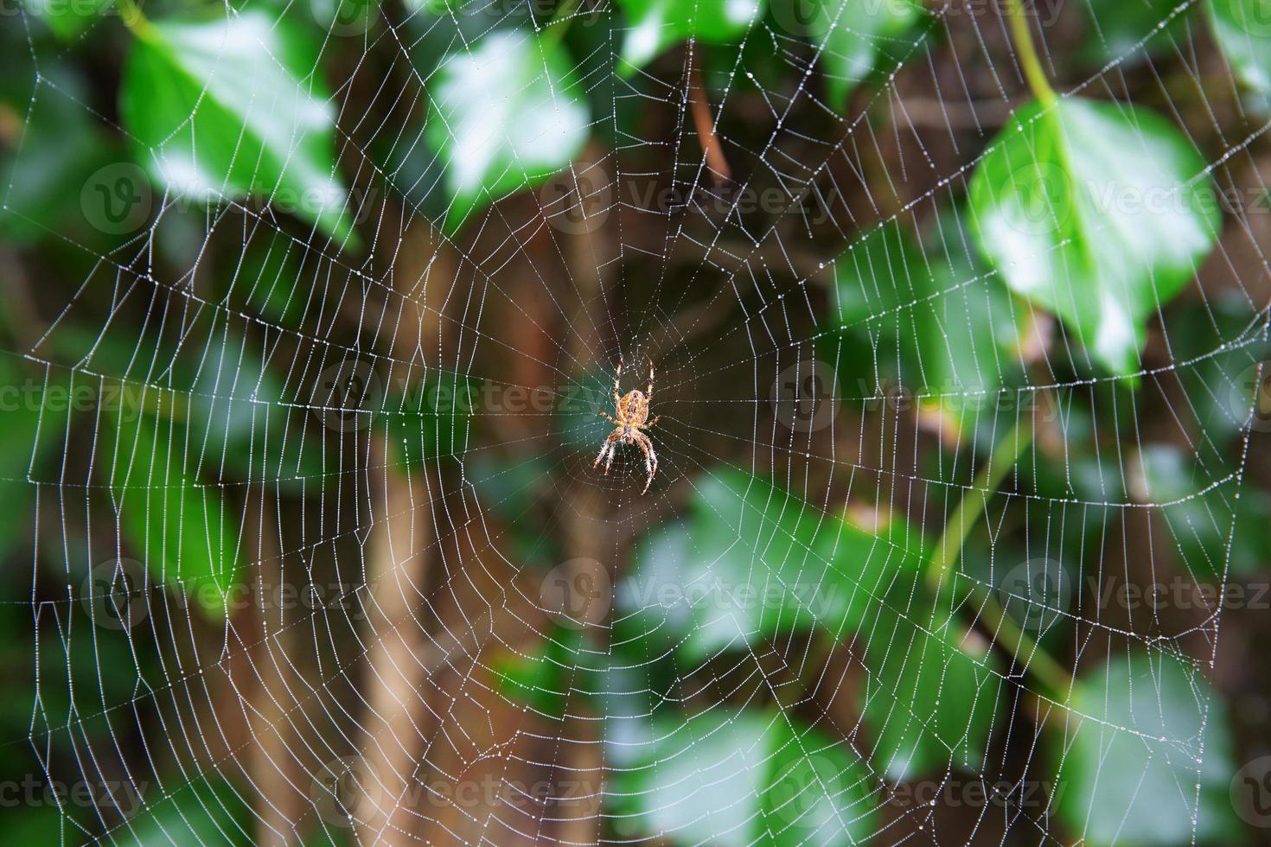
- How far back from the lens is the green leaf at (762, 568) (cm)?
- Approx. 25.1 cm.
